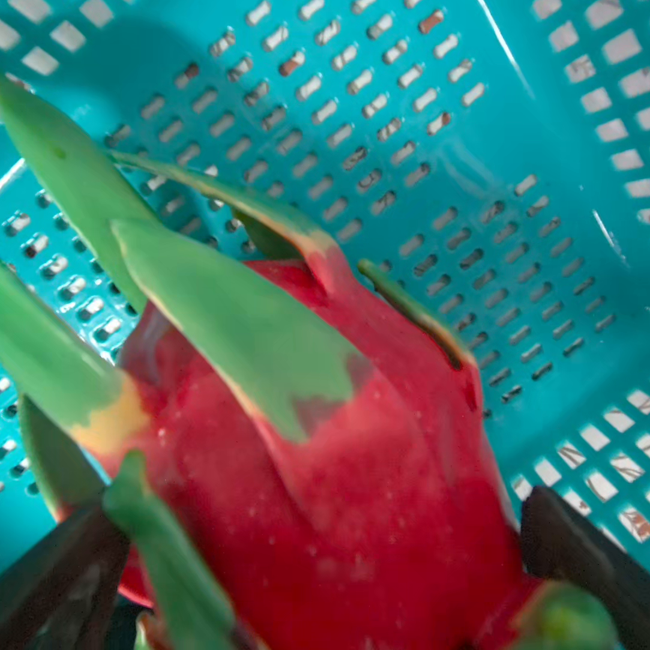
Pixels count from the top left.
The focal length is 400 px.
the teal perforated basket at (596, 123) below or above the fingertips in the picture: above
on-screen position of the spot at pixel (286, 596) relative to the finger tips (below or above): below
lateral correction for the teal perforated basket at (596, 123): right
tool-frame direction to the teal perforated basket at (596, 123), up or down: up
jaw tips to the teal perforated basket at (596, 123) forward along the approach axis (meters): 0.085
